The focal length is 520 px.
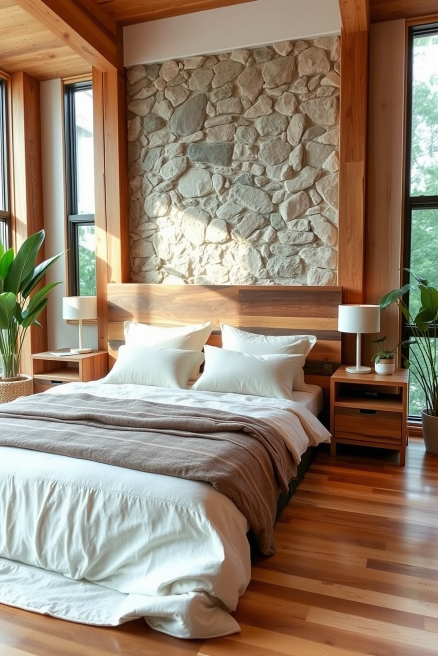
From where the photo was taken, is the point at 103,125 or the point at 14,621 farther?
the point at 103,125

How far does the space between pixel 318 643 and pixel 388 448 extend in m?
1.89

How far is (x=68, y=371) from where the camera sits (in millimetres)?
4828

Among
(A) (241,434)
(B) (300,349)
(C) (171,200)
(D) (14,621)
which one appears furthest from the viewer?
(C) (171,200)

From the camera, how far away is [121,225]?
4.57 metres

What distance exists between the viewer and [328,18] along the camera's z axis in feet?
12.8

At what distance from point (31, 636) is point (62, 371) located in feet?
10.2

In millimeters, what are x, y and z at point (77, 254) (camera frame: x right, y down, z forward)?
(-1365, -711, 5035)

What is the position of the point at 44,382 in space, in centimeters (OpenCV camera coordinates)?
(-152, 48, 455)

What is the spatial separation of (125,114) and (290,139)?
1.53 m

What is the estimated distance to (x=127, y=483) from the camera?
6.82 ft

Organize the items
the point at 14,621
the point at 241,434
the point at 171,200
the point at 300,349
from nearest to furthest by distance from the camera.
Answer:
the point at 14,621 → the point at 241,434 → the point at 300,349 → the point at 171,200

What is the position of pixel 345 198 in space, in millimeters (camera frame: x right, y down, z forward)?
(943, -973, 3916)

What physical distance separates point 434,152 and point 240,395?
2.36 m

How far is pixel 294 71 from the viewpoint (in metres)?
4.05

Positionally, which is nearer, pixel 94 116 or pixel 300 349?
pixel 300 349

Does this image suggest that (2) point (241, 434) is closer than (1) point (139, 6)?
Yes

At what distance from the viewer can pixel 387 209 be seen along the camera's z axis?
399 cm

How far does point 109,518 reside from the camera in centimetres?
206

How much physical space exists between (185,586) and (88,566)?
452 mm

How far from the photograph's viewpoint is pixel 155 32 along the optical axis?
442 centimetres

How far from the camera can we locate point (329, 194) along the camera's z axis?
13.2 feet

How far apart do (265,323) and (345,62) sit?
201cm
